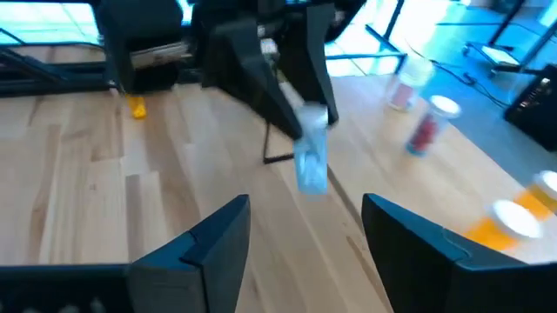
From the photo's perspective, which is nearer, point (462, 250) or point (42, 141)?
point (462, 250)

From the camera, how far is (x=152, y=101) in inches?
20.41

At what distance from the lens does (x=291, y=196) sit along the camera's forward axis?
16.53 inches

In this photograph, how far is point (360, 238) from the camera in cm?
38.9

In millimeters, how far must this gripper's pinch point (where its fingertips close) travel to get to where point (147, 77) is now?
124

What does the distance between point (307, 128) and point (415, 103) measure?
0.262 m

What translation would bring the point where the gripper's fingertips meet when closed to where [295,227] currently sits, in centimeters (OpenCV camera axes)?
(0.5, 7.8, 27.6)

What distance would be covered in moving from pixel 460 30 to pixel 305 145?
14.685 feet

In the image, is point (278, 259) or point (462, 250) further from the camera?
point (278, 259)

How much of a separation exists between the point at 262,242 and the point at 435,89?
2671 millimetres

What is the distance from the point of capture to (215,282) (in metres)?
0.067

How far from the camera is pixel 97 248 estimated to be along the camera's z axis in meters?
0.324

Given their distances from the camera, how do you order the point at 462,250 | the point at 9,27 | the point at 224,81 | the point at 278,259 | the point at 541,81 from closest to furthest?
the point at 462,250
the point at 224,81
the point at 278,259
the point at 9,27
the point at 541,81

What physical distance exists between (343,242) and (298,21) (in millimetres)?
292

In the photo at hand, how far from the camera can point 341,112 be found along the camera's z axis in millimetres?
336

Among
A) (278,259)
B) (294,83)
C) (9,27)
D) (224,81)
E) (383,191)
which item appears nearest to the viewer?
(224,81)

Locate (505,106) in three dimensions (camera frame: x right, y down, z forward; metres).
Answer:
(1.949, -0.444, 2.461)

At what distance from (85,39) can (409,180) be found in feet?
2.346

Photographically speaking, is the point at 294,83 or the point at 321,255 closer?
the point at 294,83

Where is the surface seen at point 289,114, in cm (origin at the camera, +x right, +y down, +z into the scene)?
(0.3, -2.5, 16.3)

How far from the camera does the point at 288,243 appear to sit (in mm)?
368

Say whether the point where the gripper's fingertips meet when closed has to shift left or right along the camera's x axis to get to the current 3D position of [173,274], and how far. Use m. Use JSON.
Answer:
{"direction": "left", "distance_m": 0.029}

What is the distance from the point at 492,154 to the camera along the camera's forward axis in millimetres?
1964

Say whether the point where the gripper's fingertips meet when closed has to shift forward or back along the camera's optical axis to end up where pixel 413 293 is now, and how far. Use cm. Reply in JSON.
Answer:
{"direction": "back", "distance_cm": 3.6}

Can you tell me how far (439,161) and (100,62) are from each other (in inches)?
23.92

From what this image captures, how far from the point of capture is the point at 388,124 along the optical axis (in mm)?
334

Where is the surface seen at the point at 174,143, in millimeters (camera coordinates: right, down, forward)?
(-177, -21, 454)
